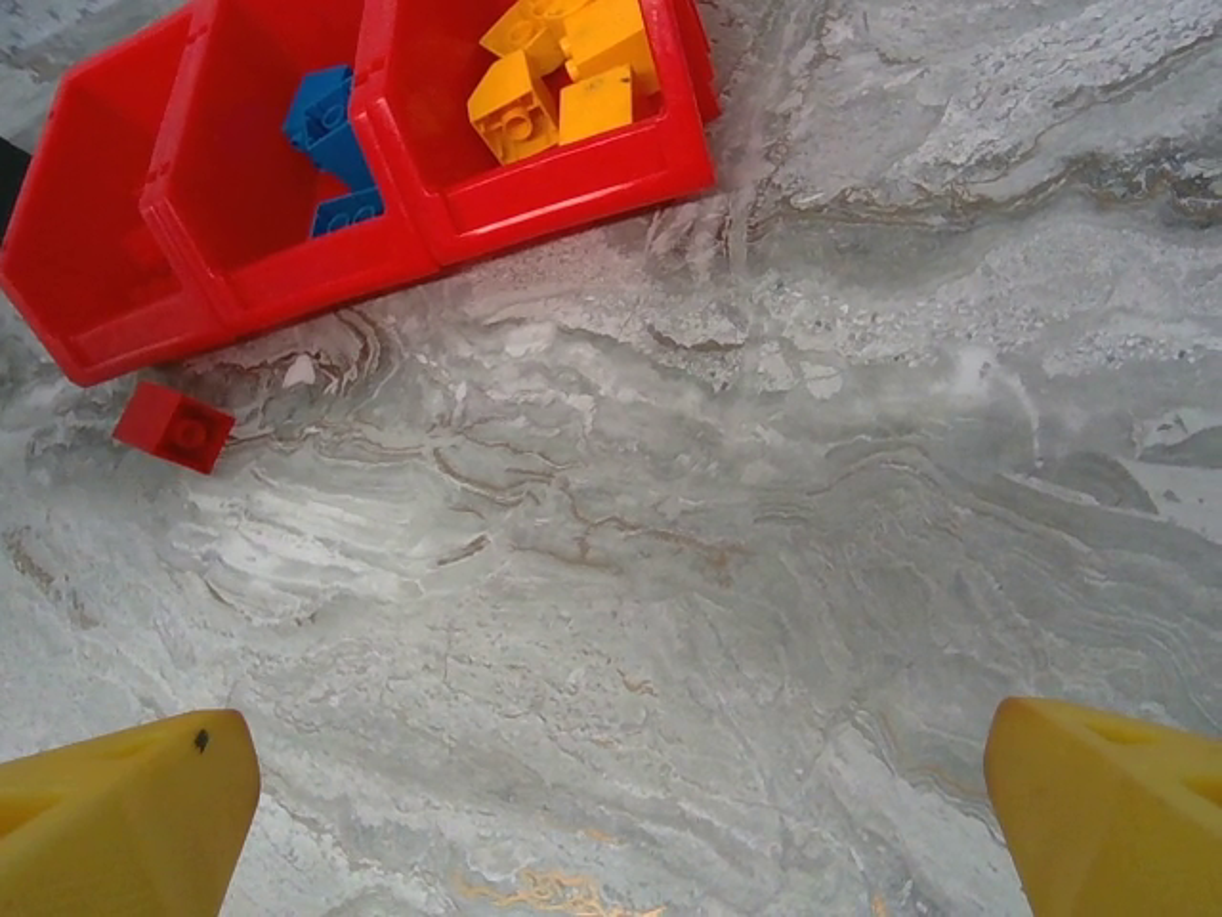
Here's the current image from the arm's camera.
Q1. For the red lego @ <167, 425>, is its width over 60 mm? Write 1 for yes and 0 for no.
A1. 0

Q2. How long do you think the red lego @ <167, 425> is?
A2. roughly 50 mm

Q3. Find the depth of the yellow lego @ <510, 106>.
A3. roughly 320 mm

